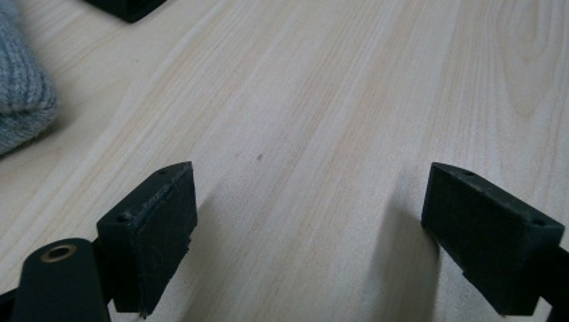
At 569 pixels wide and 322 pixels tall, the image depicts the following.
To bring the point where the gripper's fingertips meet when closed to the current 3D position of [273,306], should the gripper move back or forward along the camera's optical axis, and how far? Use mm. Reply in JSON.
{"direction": "back", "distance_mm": 20}

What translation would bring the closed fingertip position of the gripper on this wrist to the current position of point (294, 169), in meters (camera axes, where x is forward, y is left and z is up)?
(0.002, 0.006, 0.004)

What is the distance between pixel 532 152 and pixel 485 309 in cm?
6.9

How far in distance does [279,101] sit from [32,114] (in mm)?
94

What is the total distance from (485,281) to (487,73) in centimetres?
11.3

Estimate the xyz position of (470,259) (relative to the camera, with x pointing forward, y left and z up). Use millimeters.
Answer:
(74, -47, -25)

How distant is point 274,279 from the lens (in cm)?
9.7

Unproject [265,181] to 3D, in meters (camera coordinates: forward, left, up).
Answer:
(0.113, 0.008, -0.008)

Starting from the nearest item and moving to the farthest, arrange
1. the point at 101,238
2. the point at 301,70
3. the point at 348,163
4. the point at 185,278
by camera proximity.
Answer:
the point at 101,238 < the point at 185,278 < the point at 348,163 < the point at 301,70

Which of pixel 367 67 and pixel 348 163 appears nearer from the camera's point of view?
pixel 348 163

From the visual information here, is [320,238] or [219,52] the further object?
[219,52]

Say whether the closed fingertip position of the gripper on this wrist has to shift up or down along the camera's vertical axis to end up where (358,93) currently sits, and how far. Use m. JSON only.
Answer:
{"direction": "up", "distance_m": 0.039}

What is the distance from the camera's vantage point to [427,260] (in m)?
0.100

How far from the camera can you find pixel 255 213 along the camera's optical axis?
10.7 centimetres

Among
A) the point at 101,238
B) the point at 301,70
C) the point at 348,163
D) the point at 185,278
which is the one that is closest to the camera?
the point at 101,238

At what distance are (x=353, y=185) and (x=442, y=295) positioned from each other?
4.6 cm

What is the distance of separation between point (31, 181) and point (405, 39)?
7.08 inches

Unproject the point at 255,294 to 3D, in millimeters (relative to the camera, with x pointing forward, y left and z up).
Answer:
(95, 9, -44)

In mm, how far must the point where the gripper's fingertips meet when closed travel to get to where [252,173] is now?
22

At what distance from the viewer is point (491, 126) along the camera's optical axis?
0.126 m

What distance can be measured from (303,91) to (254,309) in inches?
3.58

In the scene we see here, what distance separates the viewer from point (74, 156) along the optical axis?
0.384 feet

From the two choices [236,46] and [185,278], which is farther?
[236,46]

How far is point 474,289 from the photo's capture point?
9.6 cm

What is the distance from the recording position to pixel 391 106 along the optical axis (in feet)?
0.427

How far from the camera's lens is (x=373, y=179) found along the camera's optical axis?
4.49 inches

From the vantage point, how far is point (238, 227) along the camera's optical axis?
10.5 centimetres
